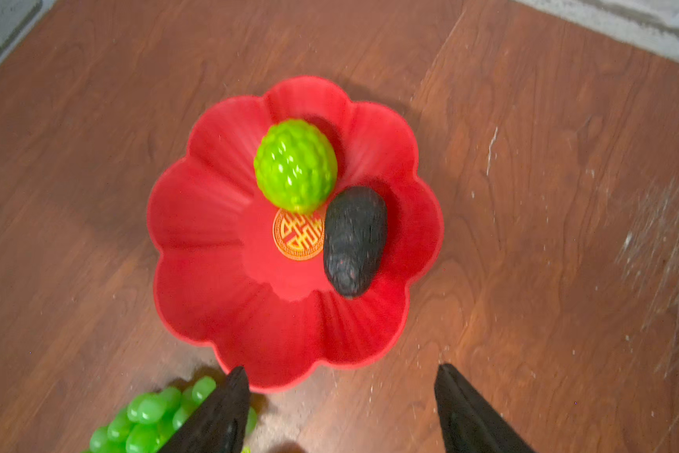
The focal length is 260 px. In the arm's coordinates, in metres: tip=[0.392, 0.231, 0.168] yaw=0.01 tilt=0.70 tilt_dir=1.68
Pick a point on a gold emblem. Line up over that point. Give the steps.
Gold emblem: at (296, 229)
Going straight down, the gripper lands at: (353, 331)
Offset right in the image ≈ -0.059 m
Offset up in the image ≈ 0.091 m
Image right, in the arm's axes = (cos(yaw), sin(yaw)) = (cos(0.01), sin(0.01)) = (1.000, 0.010)
Image up, in the arm's axes = (-sin(yaw), cos(yaw)) = (-0.010, 1.000)
Move = offset right × image right + offset up × image up = -0.059 × (1.000, 0.010) + 0.091 × (-0.010, 1.000) = (-0.060, 0.090) m
Goal = tip + move = (0.392, 0.231) + (-0.060, 0.090) = (0.332, 0.321) m
Distance to move = √((-0.060)² + 0.090²) = 0.108 m
Lined up before the move (within 0.02 m)? 0.108 ≥ 0.02, so no
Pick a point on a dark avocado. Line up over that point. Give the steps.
Dark avocado: at (356, 227)
Going straight down, the gripper lands at: (353, 331)
Offset right in the image ≈ 0.005 m
Offset up in the image ≈ 0.077 m
Image right, in the arm's axes = (cos(yaw), sin(yaw)) = (cos(0.01), sin(0.01)) = (1.000, 0.010)
Image up, in the arm's axes = (-sin(yaw), cos(yaw)) = (-0.010, 1.000)
Move = offset right × image right + offset up × image up = 0.005 × (1.000, 0.010) + 0.077 × (-0.010, 1.000) = (0.004, 0.077) m
Goal = tip + move = (0.392, 0.231) + (0.004, 0.077) = (0.396, 0.308) m
Distance to move = √(0.004² + 0.077²) = 0.077 m
Lined up before the move (within 0.02 m)? 0.077 ≥ 0.02, so no
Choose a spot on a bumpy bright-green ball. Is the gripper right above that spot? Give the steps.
Bumpy bright-green ball: at (296, 159)
Going straight down, the gripper lands at: (353, 331)
Offset right in the image ≈ -0.044 m
Offset up in the image ≈ 0.129 m
Image right, in the arm's axes = (cos(yaw), sin(yaw)) = (cos(0.01), sin(0.01)) = (1.000, 0.010)
Image up, in the arm's axes = (-sin(yaw), cos(yaw)) = (-0.010, 1.000)
Move = offset right × image right + offset up × image up = -0.044 × (1.000, 0.010) + 0.129 × (-0.010, 1.000) = (-0.045, 0.129) m
Goal = tip + move = (0.392, 0.231) + (-0.045, 0.129) = (0.347, 0.360) m
Distance to move = √((-0.045)² + 0.129²) = 0.137 m
Lined up (within 0.02 m)? 0.137 ≥ 0.02, so no
